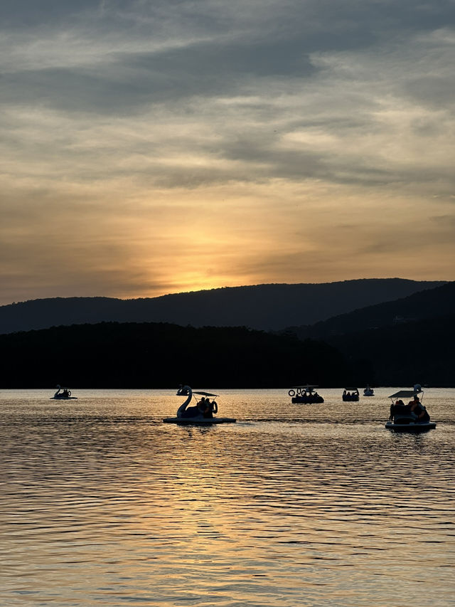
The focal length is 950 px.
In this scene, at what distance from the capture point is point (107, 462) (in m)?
61.3

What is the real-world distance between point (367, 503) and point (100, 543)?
14212 mm

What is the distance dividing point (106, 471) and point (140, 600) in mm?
33233

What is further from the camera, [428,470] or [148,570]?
[428,470]

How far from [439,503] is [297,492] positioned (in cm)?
710

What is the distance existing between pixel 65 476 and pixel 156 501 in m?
11.9

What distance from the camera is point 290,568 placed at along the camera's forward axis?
26188 millimetres

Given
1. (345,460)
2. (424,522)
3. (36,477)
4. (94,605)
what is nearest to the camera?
(94,605)

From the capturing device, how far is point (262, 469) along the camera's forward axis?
57156 millimetres

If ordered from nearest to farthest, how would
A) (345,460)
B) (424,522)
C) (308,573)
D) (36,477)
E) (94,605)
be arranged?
(94,605)
(308,573)
(424,522)
(36,477)
(345,460)

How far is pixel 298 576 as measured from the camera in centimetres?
2517

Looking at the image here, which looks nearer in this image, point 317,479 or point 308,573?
point 308,573

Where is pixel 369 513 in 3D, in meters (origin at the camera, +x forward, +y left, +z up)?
(37.16, -5.54, -8.19)

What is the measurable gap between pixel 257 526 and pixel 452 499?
11.3 meters

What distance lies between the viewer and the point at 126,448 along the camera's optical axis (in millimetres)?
75750

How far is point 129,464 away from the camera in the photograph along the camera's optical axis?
2388 inches

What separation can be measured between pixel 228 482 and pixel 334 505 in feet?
35.6

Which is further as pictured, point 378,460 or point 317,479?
point 378,460

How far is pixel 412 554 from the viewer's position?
1115 inches

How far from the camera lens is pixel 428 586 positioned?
2397cm

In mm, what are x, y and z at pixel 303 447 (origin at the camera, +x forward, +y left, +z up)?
(77625, -6235, -11717)

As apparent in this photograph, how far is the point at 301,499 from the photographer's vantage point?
4175 centimetres

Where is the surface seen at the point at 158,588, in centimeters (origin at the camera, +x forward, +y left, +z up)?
(2352, 171, -705)
